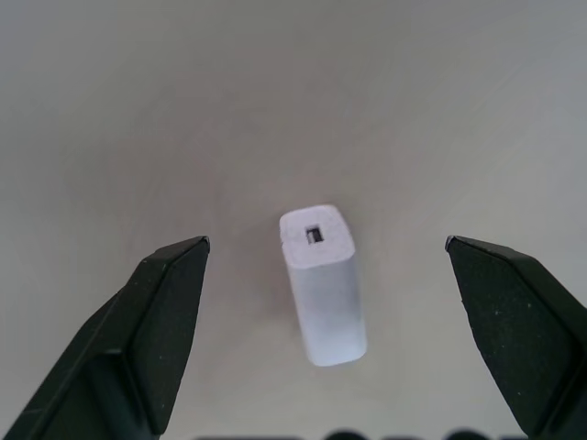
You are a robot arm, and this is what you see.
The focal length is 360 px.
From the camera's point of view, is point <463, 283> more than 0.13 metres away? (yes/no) no
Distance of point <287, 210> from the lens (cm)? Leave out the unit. 12.2
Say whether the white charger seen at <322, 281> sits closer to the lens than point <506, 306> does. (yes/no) no
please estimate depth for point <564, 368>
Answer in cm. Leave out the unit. 6.1
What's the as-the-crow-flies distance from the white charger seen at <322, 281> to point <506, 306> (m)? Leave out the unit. 0.044
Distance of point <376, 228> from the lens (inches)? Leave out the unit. 5.0
